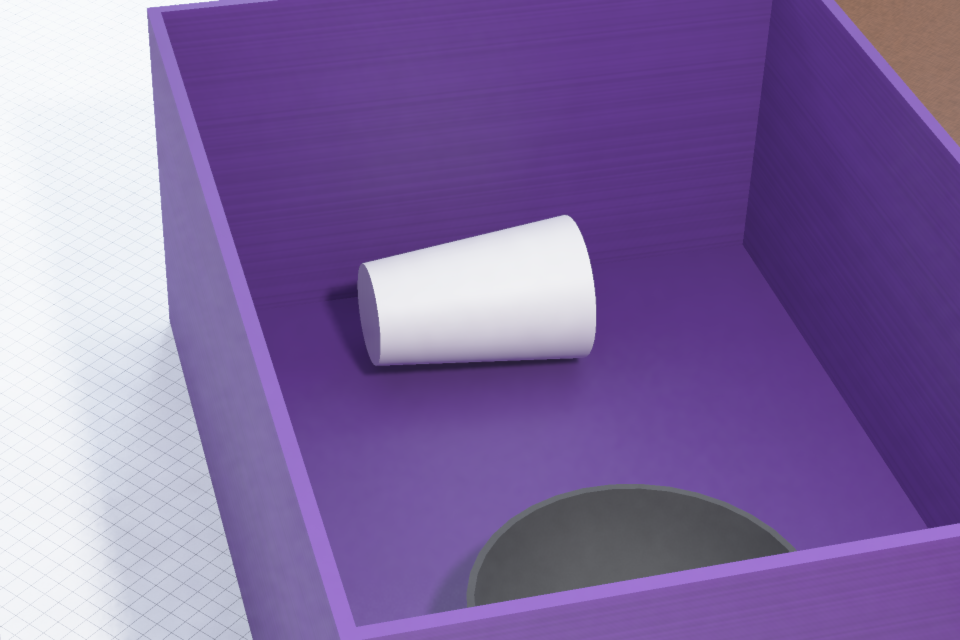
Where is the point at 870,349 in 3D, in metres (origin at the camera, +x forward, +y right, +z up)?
(0.950, 0.175, -0.013)

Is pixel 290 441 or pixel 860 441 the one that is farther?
pixel 860 441

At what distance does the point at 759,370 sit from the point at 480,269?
147 mm

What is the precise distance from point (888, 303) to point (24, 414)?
391mm

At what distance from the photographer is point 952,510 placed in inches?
35.07

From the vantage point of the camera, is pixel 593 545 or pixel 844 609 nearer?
pixel 844 609

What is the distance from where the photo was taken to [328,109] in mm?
976

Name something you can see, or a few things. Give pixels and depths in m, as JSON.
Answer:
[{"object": "cup", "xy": [482, 299], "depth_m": 0.957}]

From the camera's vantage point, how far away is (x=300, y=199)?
1.001 meters

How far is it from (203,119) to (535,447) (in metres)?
0.211

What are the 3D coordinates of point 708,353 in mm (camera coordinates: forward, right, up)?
(1014, 109, -16)

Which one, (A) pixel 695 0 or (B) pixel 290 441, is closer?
(B) pixel 290 441

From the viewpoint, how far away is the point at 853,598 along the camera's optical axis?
26.26 inches

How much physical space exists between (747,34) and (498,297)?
18.3cm

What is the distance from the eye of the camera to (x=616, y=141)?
3.379ft

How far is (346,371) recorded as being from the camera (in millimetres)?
994

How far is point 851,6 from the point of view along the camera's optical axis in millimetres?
2603

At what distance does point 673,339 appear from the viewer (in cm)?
102.2
